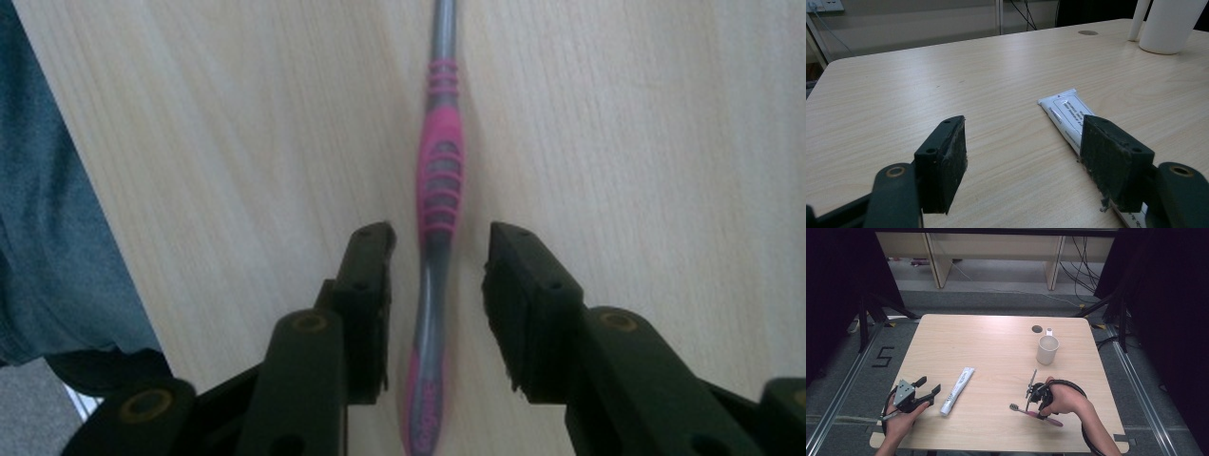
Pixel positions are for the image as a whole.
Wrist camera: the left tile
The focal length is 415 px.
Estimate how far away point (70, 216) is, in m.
0.19
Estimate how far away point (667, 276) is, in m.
0.13
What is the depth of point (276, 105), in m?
0.12
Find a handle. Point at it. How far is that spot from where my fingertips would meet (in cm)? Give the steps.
Where the fingertips would meet: pixel (435, 252), depth ≈ 11.2 cm
Handle: pixel (441, 179), depth ≈ 11.8 cm
Ahead = object depth − fingertip depth = 11.8 − 11.2 = 0.6 cm
Right of the fingertips ≈ 0.2 cm
Down from the fingertips ≈ -2.0 cm
Total distance = √(ahead² + right² + down²) = √(0.6² + 0.2² + (-2.0)²) = 2.1 cm
